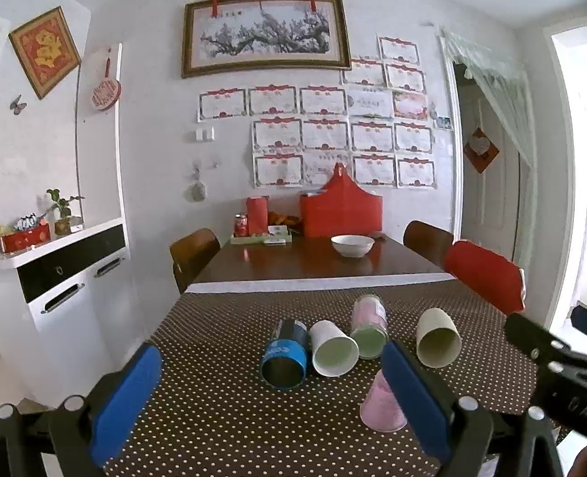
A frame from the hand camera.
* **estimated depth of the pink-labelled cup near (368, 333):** 439mm
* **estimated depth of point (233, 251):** 1169mm
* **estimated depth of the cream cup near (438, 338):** 438mm
